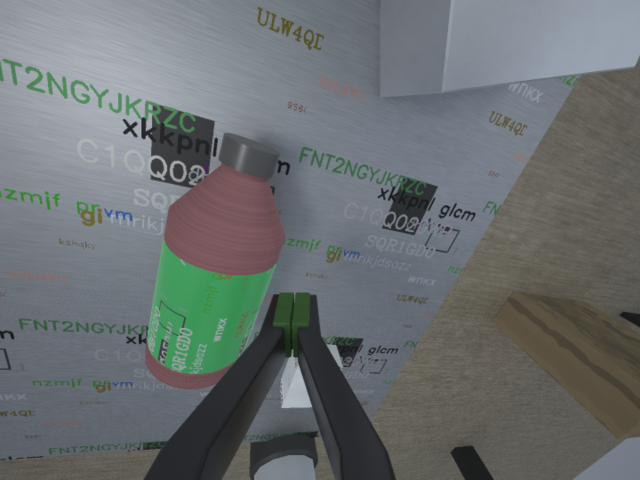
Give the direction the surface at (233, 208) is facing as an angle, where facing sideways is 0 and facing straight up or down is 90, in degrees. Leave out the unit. 56
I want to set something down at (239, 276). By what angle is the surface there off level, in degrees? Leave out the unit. 18
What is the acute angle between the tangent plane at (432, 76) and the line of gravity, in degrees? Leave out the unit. 0
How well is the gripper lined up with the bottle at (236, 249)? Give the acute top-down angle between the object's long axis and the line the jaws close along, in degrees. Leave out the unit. 69
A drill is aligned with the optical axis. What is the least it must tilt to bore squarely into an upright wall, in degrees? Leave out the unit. 60
